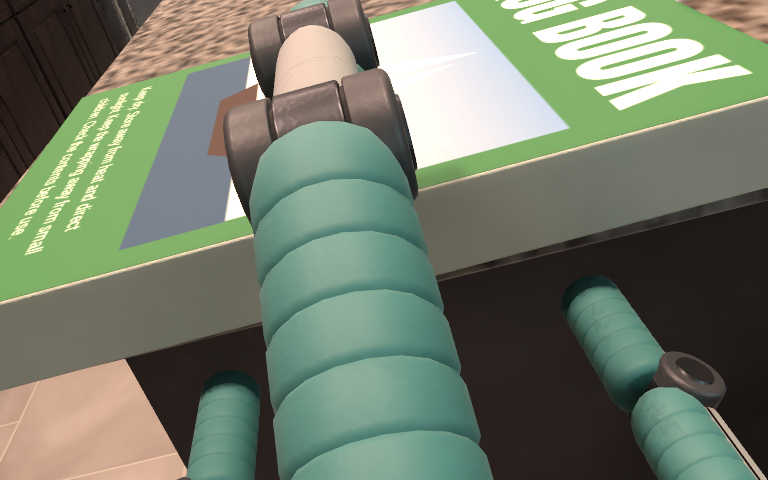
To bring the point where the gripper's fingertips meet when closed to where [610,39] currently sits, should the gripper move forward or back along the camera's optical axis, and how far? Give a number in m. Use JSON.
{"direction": "forward", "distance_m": 0.041}

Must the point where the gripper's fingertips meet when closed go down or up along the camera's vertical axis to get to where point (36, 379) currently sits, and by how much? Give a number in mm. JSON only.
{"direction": "down", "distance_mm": 27}

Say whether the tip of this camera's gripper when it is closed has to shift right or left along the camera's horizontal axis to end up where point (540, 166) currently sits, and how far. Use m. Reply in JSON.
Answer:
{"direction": "right", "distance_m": 0.035}

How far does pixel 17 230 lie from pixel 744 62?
0.197 metres

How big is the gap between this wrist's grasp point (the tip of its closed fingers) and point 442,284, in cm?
10.2

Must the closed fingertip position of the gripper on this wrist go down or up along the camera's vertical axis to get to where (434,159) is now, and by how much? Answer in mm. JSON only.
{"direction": "up", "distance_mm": 28}

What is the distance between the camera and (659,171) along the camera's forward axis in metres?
0.171

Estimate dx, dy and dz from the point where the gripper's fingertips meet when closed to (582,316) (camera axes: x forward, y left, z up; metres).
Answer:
(0.006, -0.049, -0.011)

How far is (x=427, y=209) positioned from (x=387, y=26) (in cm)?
14.0

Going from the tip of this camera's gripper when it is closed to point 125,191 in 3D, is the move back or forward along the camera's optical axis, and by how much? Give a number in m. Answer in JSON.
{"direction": "forward", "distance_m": 0.031}

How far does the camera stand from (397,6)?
408 millimetres

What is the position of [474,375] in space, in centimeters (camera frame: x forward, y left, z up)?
(30.0, -3.7, -5.6)

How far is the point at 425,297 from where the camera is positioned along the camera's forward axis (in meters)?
0.061

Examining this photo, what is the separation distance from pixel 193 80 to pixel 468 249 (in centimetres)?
16.0

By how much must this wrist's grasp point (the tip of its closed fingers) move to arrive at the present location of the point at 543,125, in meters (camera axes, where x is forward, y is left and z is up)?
(0.003, -0.038, 0.036)

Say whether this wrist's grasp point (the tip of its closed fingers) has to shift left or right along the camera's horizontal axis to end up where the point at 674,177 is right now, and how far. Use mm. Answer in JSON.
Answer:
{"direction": "right", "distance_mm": 68}

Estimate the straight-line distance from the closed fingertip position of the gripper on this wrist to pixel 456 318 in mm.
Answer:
114

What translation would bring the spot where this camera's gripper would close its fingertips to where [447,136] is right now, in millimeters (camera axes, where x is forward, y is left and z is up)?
(11, -16, 35)

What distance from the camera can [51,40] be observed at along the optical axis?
8.618 ft

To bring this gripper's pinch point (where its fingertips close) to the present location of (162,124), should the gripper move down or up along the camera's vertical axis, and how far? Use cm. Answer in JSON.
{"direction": "up", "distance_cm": 4.8}
